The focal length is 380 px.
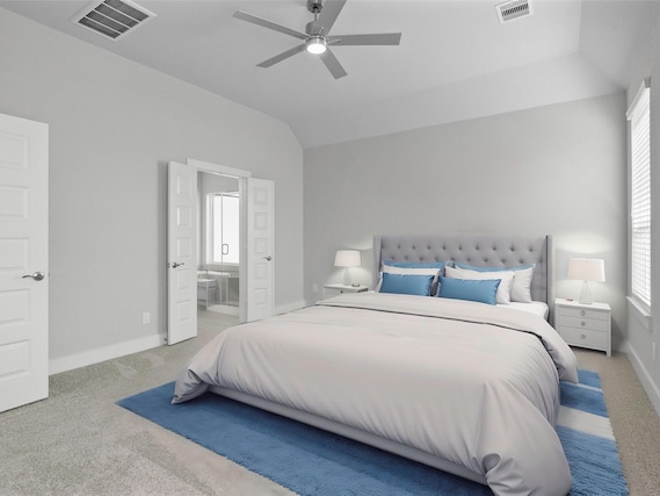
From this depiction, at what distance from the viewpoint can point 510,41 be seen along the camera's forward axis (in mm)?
3346

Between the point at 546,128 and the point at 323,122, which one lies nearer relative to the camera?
the point at 546,128

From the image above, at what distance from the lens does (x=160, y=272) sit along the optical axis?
4.07 m

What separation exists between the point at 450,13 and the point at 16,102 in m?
3.48

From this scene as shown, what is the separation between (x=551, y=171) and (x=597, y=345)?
183 centimetres

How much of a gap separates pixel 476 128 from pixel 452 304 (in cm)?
251

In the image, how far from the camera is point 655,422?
7.80 feet

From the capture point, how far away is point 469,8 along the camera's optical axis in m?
2.86

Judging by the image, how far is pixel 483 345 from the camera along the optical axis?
83.7 inches

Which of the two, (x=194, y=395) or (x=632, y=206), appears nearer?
(x=194, y=395)

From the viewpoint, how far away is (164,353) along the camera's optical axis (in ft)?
12.4

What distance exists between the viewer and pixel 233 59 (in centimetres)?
373

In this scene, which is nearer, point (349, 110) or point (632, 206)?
point (632, 206)

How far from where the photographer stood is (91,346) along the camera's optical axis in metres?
3.47

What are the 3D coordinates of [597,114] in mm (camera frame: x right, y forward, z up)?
(2709, 3861, 1350)

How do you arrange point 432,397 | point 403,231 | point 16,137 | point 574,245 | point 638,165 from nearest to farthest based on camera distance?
point 432,397, point 16,137, point 638,165, point 574,245, point 403,231

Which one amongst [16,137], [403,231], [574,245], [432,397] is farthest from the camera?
[403,231]

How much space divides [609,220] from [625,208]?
0.55 feet

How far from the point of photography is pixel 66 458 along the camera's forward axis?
197cm

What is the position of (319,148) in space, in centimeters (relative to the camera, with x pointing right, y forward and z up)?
(-17, 586, 155)

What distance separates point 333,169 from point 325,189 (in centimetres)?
34

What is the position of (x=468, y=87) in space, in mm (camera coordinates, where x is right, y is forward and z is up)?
(1529, 4217, 1776)

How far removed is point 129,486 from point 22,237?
1.88m
